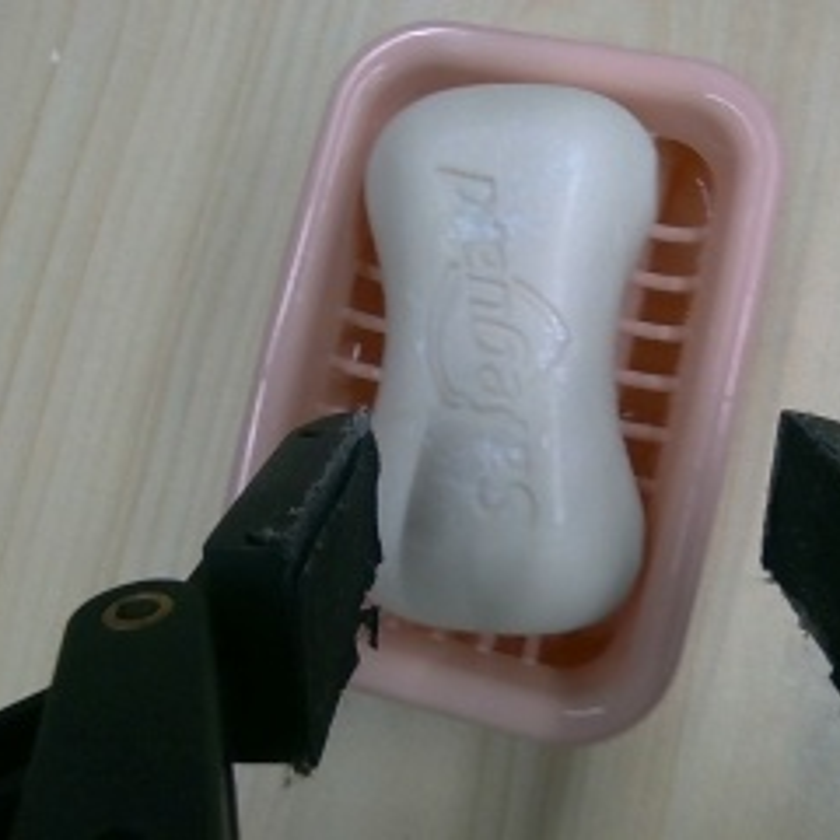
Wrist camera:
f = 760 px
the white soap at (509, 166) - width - 3.7 cm
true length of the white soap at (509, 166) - 9.0 cm
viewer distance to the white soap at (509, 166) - 12.2 cm
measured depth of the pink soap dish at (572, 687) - 13.0 cm
